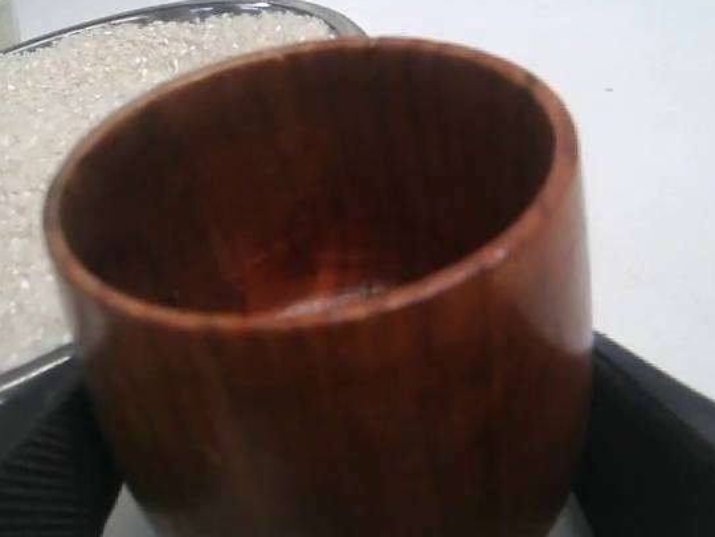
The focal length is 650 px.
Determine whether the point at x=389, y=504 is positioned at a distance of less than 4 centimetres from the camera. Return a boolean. False
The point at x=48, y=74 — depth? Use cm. 26.9 centimetres.
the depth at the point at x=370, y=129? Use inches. 4.6 inches.
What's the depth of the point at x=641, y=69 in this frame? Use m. 0.241 metres.
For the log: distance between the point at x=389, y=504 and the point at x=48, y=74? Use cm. 26.0 centimetres.
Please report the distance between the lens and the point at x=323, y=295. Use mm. 135 millimetres.
